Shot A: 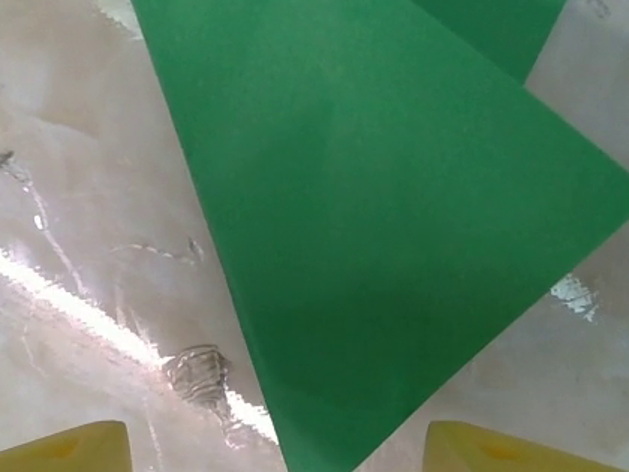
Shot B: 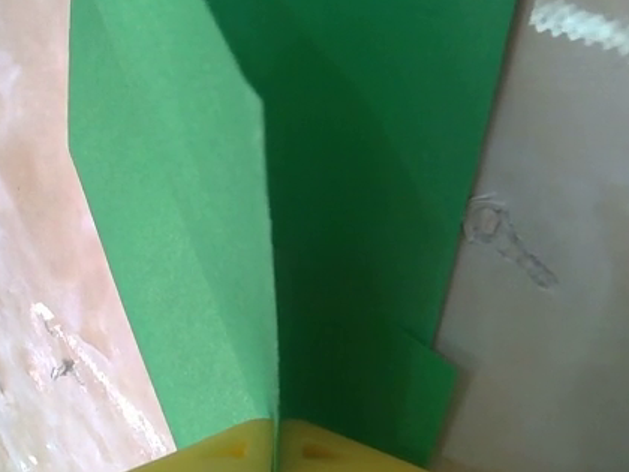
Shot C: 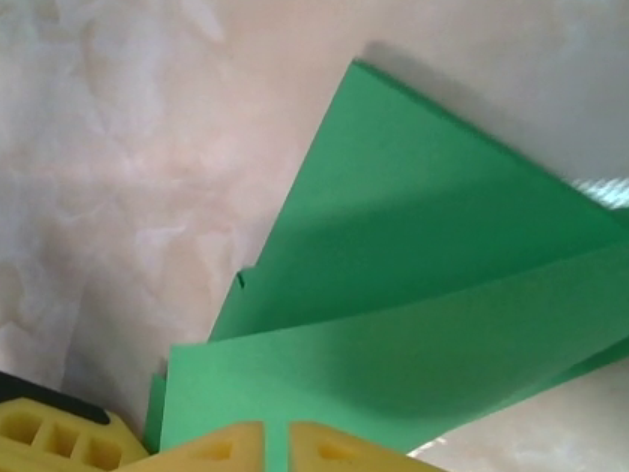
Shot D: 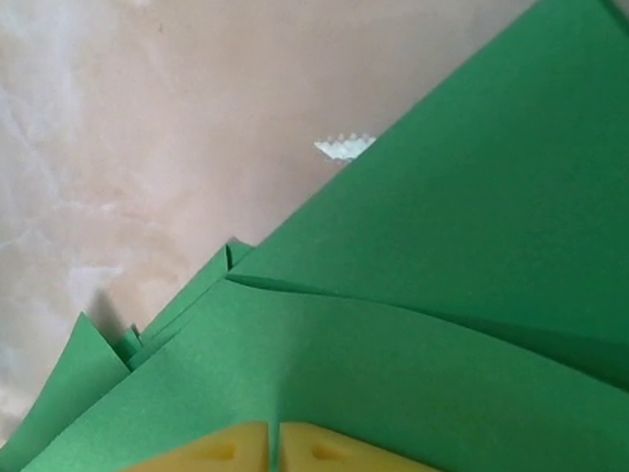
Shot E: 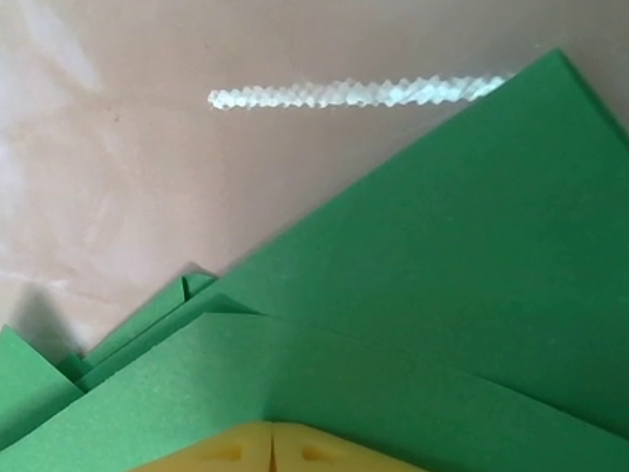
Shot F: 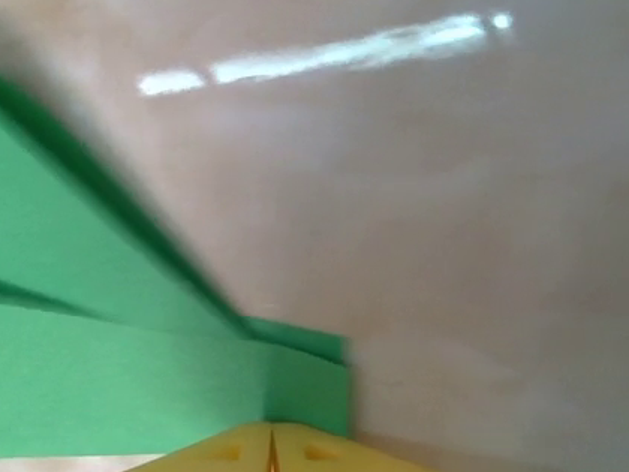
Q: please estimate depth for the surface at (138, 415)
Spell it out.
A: one hundred millimetres
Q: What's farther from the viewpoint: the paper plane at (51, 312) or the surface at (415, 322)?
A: the paper plane at (51, 312)
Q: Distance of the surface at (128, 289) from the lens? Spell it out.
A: eighty-eight millimetres
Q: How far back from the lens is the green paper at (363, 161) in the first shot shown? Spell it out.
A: one hundred twenty-one millimetres
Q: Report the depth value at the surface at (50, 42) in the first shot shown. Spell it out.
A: one hundred twenty-four millimetres
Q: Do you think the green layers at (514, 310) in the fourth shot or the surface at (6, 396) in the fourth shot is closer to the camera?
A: the green layers at (514, 310) in the fourth shot
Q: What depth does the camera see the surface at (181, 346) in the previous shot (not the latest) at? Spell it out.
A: ninety-three millimetres
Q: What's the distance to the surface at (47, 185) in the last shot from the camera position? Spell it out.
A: eighty-six millimetres
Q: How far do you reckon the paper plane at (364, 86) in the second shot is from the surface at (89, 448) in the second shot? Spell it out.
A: one hundred thirty-three millimetres
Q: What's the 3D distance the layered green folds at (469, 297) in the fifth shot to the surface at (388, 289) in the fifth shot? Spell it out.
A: ten millimetres
